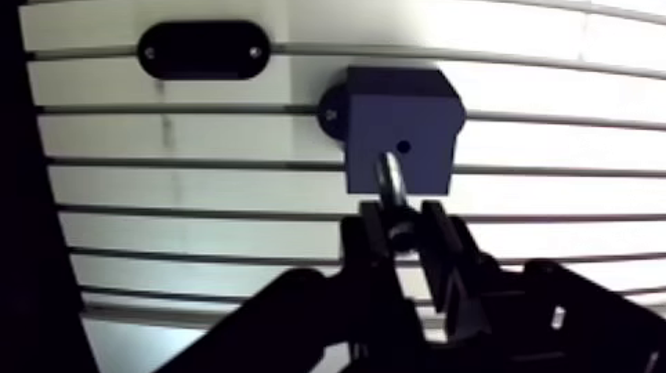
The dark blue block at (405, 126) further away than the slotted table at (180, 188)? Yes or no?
no

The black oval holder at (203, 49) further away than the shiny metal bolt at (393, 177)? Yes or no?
yes

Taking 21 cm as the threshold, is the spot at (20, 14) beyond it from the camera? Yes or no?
yes

